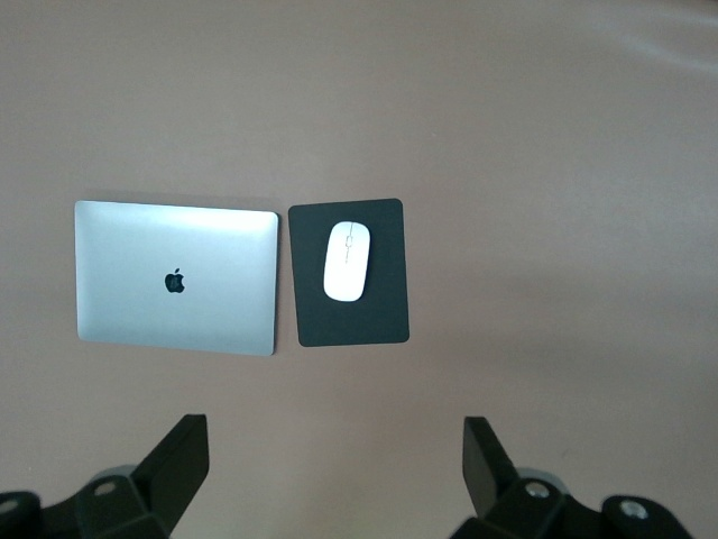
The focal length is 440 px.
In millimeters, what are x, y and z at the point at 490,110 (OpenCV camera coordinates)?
(175, -224, 592)

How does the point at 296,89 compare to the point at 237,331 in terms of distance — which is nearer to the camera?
the point at 296,89

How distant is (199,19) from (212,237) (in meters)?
0.302

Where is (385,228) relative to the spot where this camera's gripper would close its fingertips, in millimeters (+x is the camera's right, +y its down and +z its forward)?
(43, -127, 454)

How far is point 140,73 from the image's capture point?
0.611 m

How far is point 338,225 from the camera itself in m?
0.613

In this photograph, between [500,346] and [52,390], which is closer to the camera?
[500,346]

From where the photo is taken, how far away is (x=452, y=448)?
65.3cm

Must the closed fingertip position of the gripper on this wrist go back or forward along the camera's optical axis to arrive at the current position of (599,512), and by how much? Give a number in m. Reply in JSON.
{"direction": "back", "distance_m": 0.061}

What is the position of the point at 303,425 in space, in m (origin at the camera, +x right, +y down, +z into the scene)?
(-0.090, 0.229, 0.661)

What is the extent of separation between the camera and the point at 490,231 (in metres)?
0.612

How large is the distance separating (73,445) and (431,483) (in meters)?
0.568

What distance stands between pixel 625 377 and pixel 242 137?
0.649m

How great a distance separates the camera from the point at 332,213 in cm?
62.0

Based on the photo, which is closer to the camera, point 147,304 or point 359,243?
point 359,243

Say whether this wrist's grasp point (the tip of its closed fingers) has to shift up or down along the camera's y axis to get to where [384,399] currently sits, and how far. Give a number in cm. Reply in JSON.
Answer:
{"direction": "down", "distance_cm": 12.4}

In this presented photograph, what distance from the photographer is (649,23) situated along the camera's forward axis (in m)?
0.569

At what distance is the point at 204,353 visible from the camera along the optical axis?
25.79 inches

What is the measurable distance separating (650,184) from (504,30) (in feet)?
0.949

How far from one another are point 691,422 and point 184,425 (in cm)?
74.5

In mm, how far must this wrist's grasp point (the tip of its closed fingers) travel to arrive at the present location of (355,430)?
523

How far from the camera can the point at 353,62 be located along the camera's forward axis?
594 mm

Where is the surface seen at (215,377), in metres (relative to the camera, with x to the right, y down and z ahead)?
(-0.223, 0.157, 0.659)

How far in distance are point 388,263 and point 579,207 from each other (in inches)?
10.87

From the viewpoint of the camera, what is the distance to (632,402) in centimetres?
63.0
